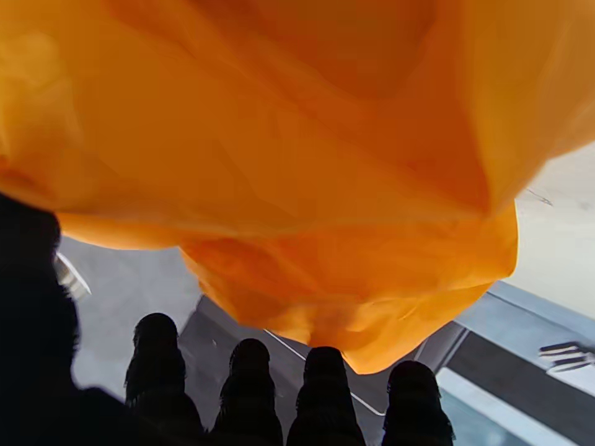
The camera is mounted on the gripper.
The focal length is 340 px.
Operator: Camera distance of the point at 86,276? No need to be exact.
Robot: 0.72 metres
Operator: Say the depth of the point at 537,386. No need to be exact.
Robot: 0.44 metres
Operator: Quick one: depth of the point at 528,257? No need to be exact.
Robot: 0.37 metres
Operator: I want to know how far the point at 532,244 is from the camera. No need to be exact.
Robot: 0.34 metres
Operator: How far does the point at 550,371 lie from the point of view of this shot? No need to be exact.
Robot: 0.44 metres
